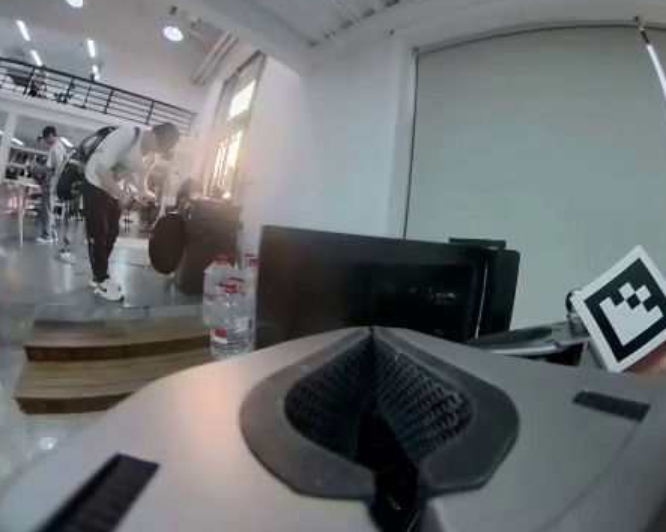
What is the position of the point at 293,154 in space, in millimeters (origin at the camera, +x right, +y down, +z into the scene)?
(-426, -1113, 2132)

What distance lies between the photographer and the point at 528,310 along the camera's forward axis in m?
1.090

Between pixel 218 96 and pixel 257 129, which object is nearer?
pixel 257 129

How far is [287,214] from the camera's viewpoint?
2.211m

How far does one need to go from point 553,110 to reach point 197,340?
9.533 feet

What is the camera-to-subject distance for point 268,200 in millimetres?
2480

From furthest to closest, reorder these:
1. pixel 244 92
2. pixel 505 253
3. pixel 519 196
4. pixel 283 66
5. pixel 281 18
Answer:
pixel 244 92, pixel 283 66, pixel 281 18, pixel 519 196, pixel 505 253

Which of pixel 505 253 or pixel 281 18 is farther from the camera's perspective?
pixel 281 18

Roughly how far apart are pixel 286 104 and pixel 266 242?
108.91 inches

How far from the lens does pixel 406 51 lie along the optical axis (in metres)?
1.269

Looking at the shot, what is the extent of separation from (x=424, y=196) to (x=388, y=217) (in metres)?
0.333

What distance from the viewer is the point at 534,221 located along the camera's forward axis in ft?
3.314

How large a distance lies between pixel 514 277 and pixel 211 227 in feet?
7.710

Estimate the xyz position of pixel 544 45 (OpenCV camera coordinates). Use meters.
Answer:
(1.423, -1.461, 0.671)

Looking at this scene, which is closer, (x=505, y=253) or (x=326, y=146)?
(x=505, y=253)

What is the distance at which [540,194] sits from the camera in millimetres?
961

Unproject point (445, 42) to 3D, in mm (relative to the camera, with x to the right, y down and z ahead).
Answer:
(866, -1796, 1145)

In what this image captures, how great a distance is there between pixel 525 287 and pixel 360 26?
255.4 centimetres

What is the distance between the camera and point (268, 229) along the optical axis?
0.252 meters

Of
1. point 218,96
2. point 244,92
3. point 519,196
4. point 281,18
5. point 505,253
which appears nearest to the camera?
point 505,253

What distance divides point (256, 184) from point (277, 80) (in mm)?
1474

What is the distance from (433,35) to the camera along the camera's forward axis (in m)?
1.127

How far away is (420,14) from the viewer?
1017 mm
